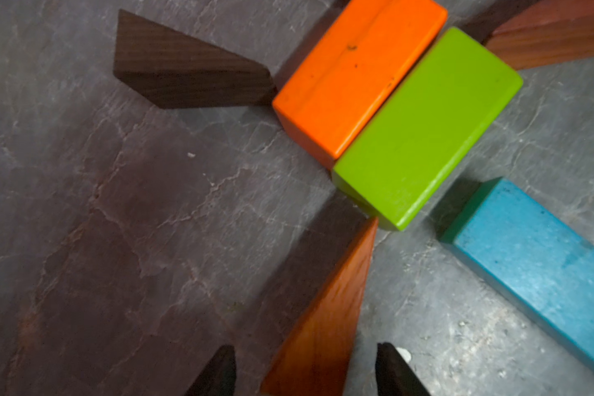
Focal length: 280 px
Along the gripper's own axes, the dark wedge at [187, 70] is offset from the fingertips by 4.3 cm to the left, 8.2 cm up and 4.9 cm forward.
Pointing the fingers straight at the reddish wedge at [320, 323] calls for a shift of 0.4 cm to the right and 1.6 cm up.
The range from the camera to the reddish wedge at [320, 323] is 8.8 cm.
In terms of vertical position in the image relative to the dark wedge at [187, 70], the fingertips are further down.
